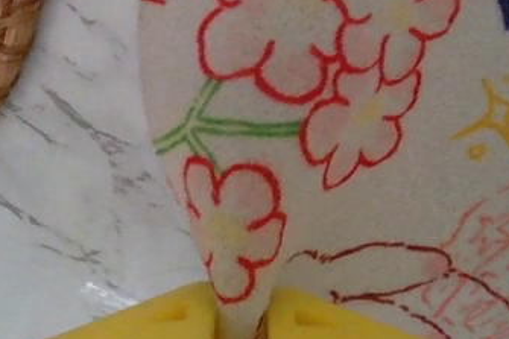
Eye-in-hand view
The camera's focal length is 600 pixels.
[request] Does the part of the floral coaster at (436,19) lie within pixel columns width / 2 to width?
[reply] Yes
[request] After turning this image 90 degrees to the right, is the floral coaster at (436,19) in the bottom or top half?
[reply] Bottom
